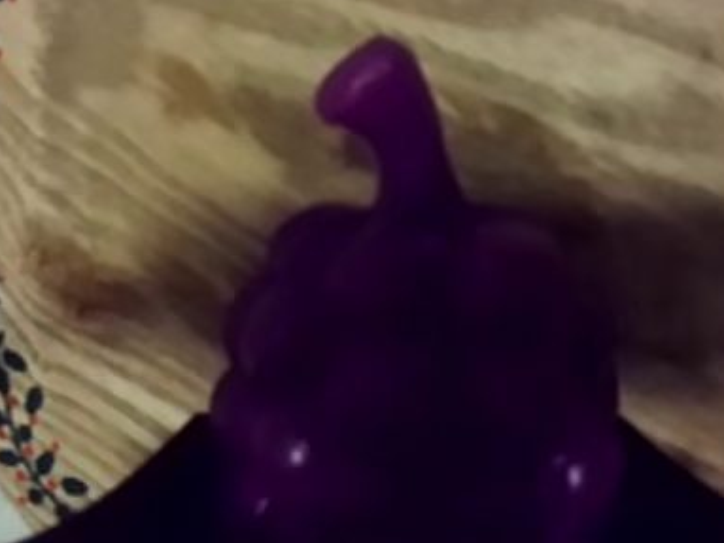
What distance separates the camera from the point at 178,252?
0.531 feet

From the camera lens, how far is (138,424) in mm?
172

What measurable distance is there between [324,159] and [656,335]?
0.255 feet

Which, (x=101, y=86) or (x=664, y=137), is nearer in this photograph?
(x=664, y=137)

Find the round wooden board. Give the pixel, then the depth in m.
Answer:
(658, 61), 0.130 m

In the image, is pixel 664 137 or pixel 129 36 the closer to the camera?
pixel 664 137

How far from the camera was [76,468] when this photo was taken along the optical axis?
177 millimetres

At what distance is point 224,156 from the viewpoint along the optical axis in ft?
0.51

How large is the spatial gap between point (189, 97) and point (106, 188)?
0.102ft

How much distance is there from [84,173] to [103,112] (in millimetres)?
15

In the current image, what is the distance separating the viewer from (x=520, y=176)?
5.56 inches

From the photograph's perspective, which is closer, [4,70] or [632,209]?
[632,209]

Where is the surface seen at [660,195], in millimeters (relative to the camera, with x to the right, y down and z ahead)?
(59, -15, 136)

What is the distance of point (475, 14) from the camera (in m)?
0.14

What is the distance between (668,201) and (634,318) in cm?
2.5

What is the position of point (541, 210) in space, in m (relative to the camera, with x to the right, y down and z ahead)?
(0.035, -0.012, 0.142)

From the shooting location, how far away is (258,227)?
6.12 inches

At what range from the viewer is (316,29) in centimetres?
14.4
